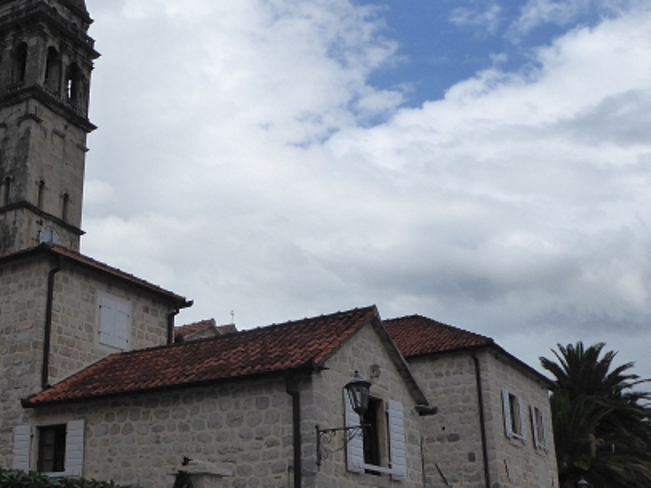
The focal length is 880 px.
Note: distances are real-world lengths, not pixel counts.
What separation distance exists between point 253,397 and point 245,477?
136cm

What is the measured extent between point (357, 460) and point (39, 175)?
83.2 feet

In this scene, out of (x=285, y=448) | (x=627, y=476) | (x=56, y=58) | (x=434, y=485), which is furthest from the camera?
(x=56, y=58)

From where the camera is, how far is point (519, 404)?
983 inches

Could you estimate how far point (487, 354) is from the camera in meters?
23.4

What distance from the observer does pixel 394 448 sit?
17169 mm

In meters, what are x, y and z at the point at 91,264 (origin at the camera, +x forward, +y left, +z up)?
(20.25, 5.49, -0.50)

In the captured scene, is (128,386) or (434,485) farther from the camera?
(434,485)

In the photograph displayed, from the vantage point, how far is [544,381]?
27055 mm

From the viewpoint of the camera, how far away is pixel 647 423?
103 feet

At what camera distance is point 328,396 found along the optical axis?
1545cm

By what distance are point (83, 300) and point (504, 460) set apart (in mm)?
11338

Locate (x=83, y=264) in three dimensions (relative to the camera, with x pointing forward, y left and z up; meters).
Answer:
(19.86, 5.58, -0.49)

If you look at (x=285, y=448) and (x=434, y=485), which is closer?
(x=285, y=448)

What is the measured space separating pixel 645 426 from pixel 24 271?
21.8 metres

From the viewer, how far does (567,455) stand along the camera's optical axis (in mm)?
28413

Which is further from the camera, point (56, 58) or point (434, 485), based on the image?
point (56, 58)

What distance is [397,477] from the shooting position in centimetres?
1693

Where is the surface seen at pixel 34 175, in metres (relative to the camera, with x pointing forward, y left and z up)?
(36.20, 12.37, 2.93)

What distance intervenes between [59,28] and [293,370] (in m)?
29.4

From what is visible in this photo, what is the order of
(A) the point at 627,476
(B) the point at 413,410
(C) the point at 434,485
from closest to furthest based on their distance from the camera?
(B) the point at 413,410 < (C) the point at 434,485 < (A) the point at 627,476

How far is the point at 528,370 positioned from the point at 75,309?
42.9ft

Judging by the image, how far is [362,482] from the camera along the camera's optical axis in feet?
51.9
